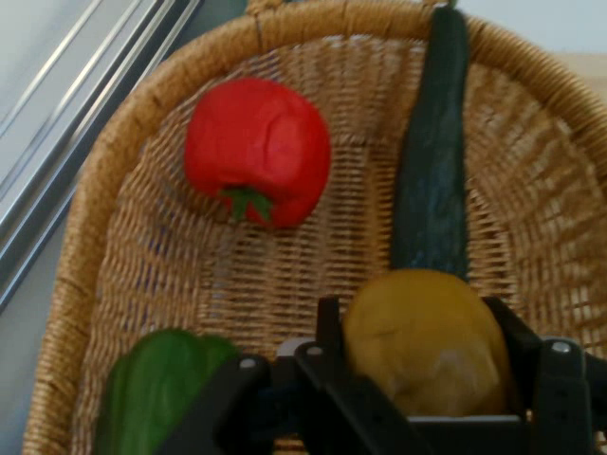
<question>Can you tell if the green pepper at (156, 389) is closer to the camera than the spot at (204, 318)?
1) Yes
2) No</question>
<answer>1)</answer>
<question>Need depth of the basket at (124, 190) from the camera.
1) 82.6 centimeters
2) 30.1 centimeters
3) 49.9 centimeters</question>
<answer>2)</answer>
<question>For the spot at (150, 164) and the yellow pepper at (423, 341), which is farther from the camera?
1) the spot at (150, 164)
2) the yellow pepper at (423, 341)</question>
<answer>1)</answer>
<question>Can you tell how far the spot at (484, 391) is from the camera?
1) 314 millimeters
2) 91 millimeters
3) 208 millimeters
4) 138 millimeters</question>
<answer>4)</answer>
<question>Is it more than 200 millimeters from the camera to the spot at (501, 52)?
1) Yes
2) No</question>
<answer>1)</answer>
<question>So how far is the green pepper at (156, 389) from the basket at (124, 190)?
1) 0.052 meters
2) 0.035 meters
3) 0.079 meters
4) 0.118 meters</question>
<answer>4)</answer>
